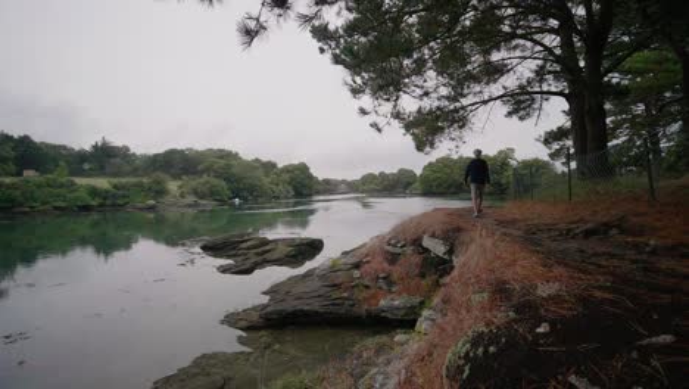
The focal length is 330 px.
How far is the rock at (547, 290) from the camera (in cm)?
291.8
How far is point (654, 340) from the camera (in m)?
2.014
